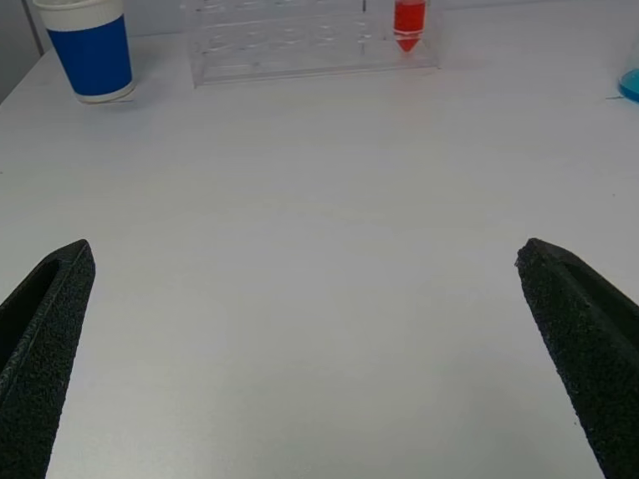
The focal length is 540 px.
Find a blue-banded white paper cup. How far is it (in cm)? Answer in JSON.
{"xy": [83, 20], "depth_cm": 47.4}
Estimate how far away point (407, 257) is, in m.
0.32
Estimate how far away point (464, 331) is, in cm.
27.3
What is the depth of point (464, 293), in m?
0.29
